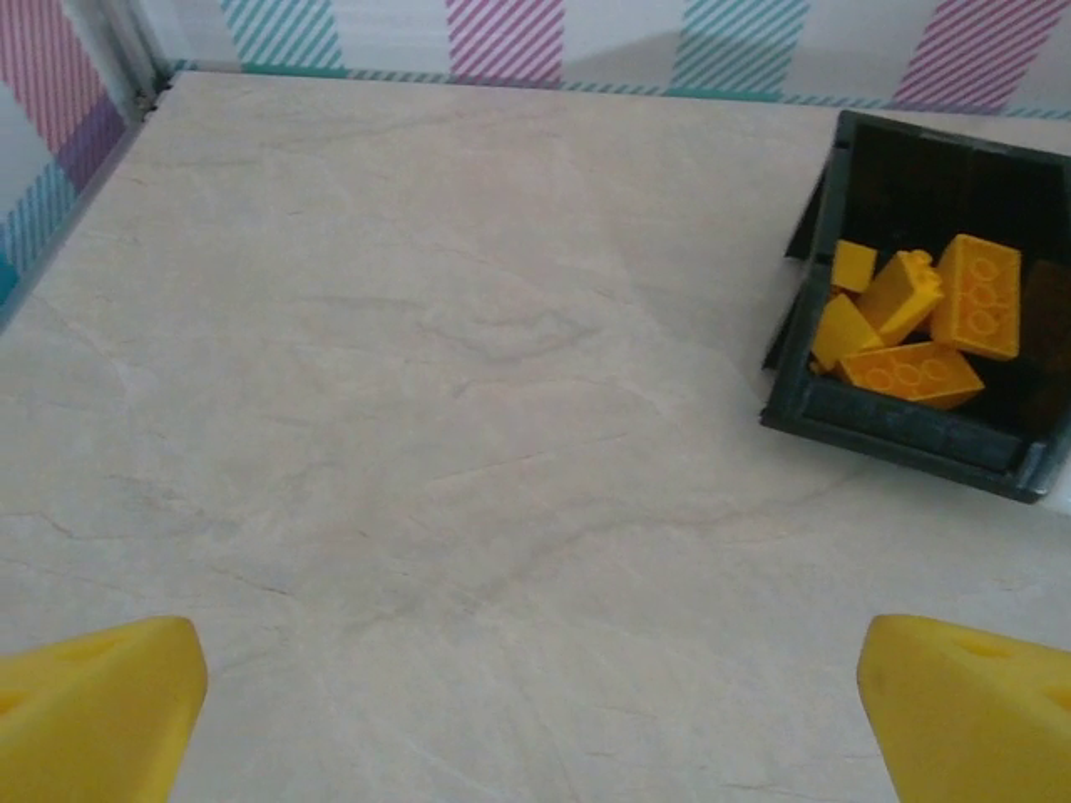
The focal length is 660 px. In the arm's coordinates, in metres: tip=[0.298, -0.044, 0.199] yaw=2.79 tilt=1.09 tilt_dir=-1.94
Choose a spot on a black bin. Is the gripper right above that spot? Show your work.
Black bin: at (901, 188)
Where the gripper would land: (513, 796)
Gap right in the image ≈ 0.212 m
Gap up in the image ≈ 0.287 m
Image right, in the arm's axes = (cos(yaw), sin(yaw)) = (cos(2.79), sin(2.79)) = (-0.939, 0.344)
Image up, in the arm's axes = (-sin(yaw), cos(yaw)) = (-0.344, -0.939)
Move = gap right × image right + gap up × image up = 0.212 × (-0.939, 0.344) + 0.287 × (-0.344, -0.939) = (-0.298, -0.197) m
New position = tip + move = (0.298, -0.044) + (-0.298, -0.197) = (0.000, -0.241) m
Length of the move = √((-0.298)² + (-0.197)²) = 0.357 m
Lined up (within 0.02 m)? 0.357 ≥ 0.02, so no
